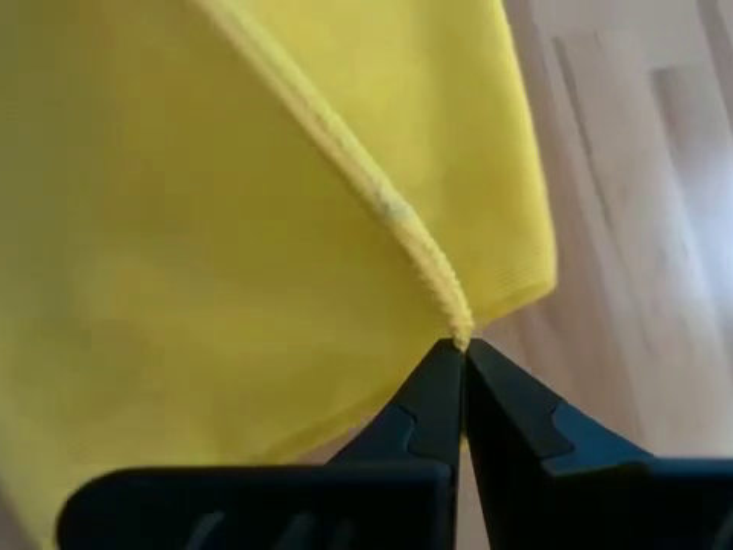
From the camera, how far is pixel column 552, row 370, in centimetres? Roughly 19.9 cm.
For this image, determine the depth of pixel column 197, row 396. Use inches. Roughly 6.0 in.
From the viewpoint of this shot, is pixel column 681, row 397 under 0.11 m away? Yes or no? No.
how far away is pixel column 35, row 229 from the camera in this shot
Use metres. Roughly 0.153 m.
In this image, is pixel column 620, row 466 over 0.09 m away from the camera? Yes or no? No.
